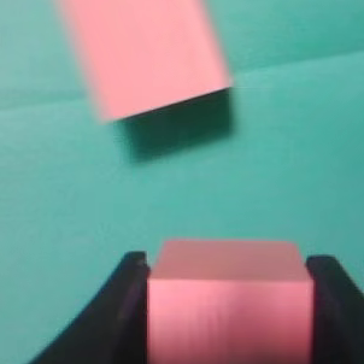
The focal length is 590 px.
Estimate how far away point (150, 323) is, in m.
0.102
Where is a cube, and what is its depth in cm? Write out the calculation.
Location: (227, 330)
Opposite edges: (149, 336), (312, 336)
Apparent size = 312 - 149 = 163 px
Real size ≈ 2.8 cm
Distance from the camera = focal length × real size / apparent size = 590 × 2.8 / 163 = 10.1 cm
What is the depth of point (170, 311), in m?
0.102
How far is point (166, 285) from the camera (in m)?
0.102
